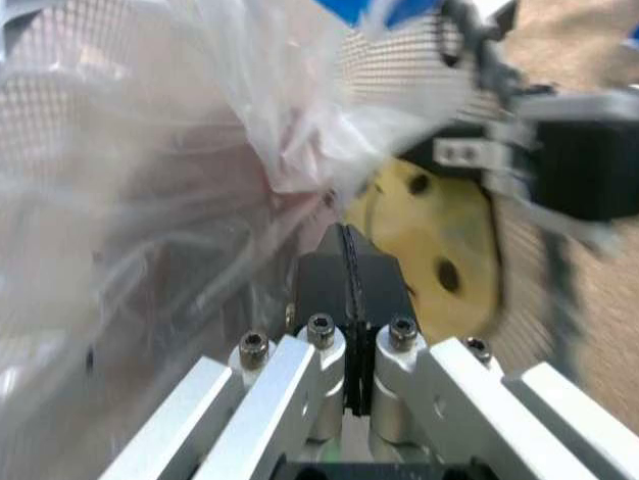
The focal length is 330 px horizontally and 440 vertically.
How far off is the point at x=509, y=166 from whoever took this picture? Depth: 0.149 meters.
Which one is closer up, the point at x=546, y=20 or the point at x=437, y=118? The point at x=437, y=118 is nearer the lens.
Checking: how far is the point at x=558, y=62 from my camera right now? Around 0.605 meters.
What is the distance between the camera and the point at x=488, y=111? Its depth is about 0.155 meters.
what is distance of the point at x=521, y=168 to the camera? Roughly 0.143 meters.
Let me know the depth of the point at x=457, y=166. I'd say 0.168 meters.
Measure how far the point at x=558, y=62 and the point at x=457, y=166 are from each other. It's about 0.609 meters.
